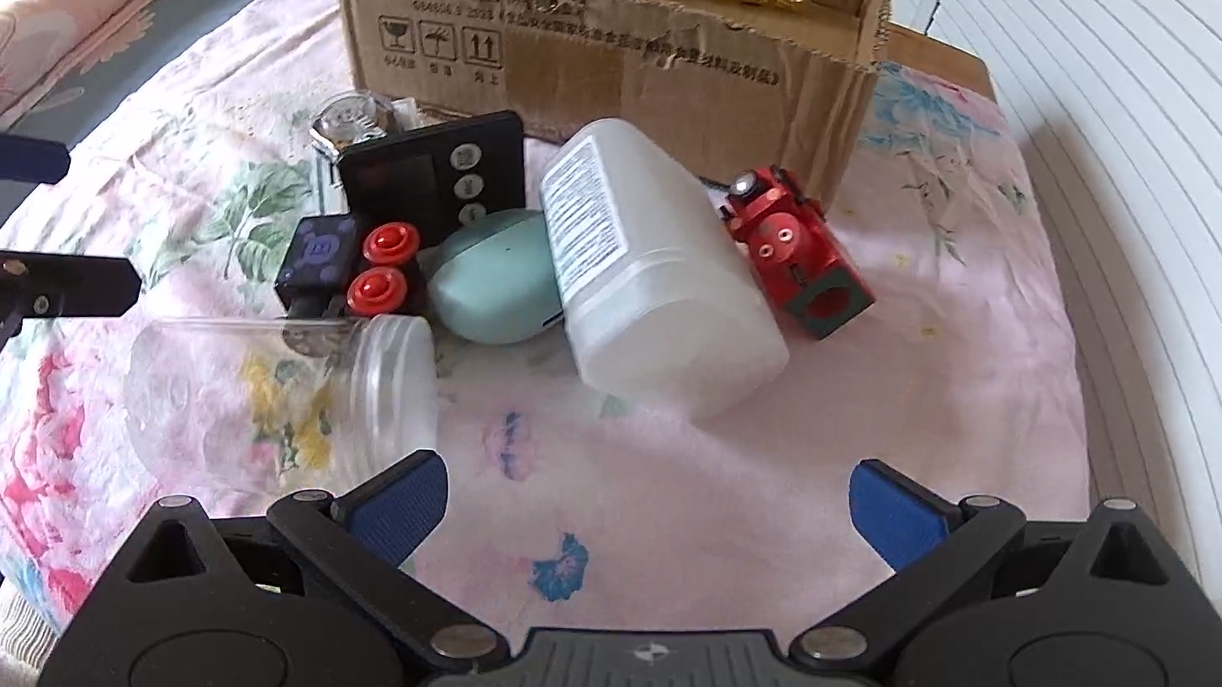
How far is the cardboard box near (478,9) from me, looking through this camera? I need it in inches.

9.3 in

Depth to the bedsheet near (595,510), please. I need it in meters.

0.179 m

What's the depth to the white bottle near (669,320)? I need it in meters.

0.157 m

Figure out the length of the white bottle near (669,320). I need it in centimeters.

9.9 cm

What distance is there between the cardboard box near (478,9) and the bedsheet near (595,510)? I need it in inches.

8.0 in

